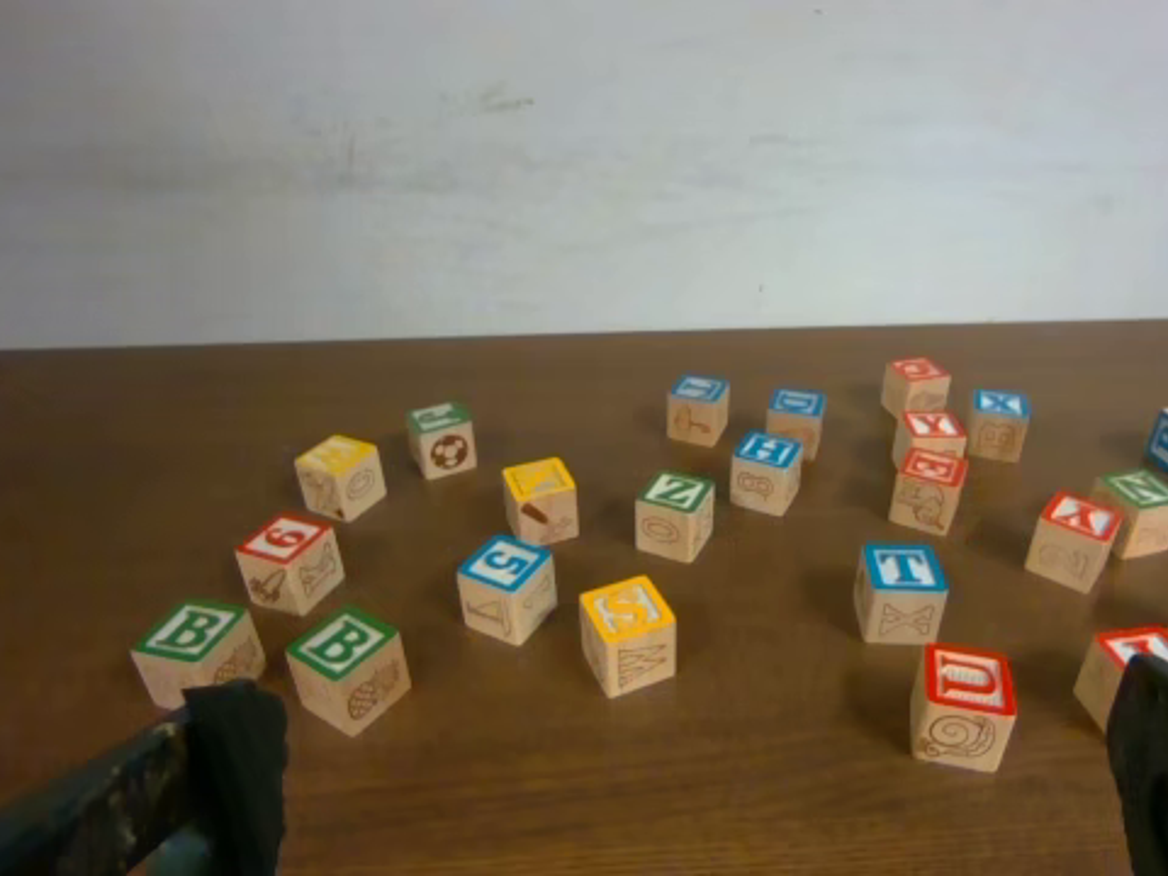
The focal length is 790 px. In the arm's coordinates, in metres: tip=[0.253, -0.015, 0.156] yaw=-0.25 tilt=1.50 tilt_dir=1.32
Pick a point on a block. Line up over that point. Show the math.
Block: pixel (198, 653)
Where the gripper would land: below the image
Gap right in the image ≈ -0.173 m
Gap up in the image ≈ 0.145 m
Image right, in the arm's axes = (cos(yaw), sin(yaw)) = (cos(-0.25), sin(-0.25)) = (0.969, -0.247)
Image up, in the arm's axes = (-sin(yaw), cos(yaw)) = (0.247, 0.969)
Move = gap right * image right + gap up * image up = -0.173 * (0.969, -0.247) + 0.145 * (0.247, 0.969) = (-0.132, 0.183) m
New position = tip + move = (0.253, -0.015) + (-0.132, 0.183) = (0.121, 0.168) m
Distance to move = sqrt((-0.132)^2 + 0.183^2) = 0.226 m
Lined up already (within 0.02 m)? 0.226 >= 0.02, so no
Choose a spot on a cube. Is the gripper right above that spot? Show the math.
Cube: pixel (344, 658)
Where the gripper would land: below the image
Gap right in the image ≈ -0.118 m
Gap up in the image ≈ 0.144 m
Image right, in the arm's axes = (cos(yaw), sin(yaw)) = (cos(-0.25), sin(-0.25)) = (0.969, -0.247)
Image up, in the arm's axes = (-sin(yaw), cos(yaw)) = (0.247, 0.969)
Move = gap right * image right + gap up * image up = -0.118 * (0.969, -0.247) + 0.144 * (0.247, 0.969) = (-0.079, 0.169) m
New position = tip + move = (0.253, -0.015) + (-0.079, 0.169) = (0.174, 0.154) m
Distance to move = sqrt((-0.079)^2 + 0.169^2) = 0.187 m
Lined up (within 0.02 m)? 0.187 >= 0.02, so no
